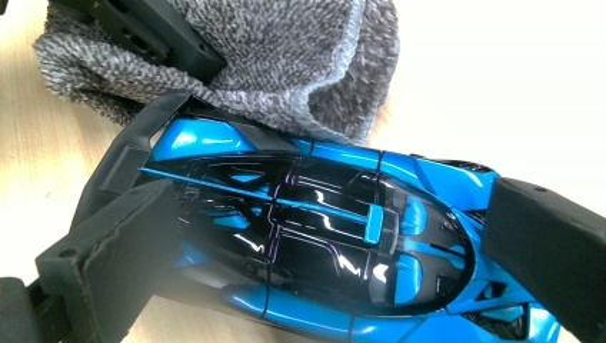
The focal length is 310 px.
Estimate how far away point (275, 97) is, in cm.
10.9
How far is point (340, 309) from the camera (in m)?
0.09
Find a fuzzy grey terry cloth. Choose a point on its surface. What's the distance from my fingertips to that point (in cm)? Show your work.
Where the fingertips would meet: at (327, 189), depth: about 11.2 cm
Fuzzy grey terry cloth: at (308, 50), depth: about 11.3 cm
Forward = object depth - fingertip depth = 11.3 - 11.2 = 0.1 cm
Right of the fingertips: about -0.7 cm
Down from the fingertips: about -5.0 cm
Straight-line distance = sqrt(forward^2 + right^2 + down^2) = sqrt(0.1^2 + (-0.7)^2 + (-5.0)^2) = 5.0 cm
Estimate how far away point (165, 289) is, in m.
0.09
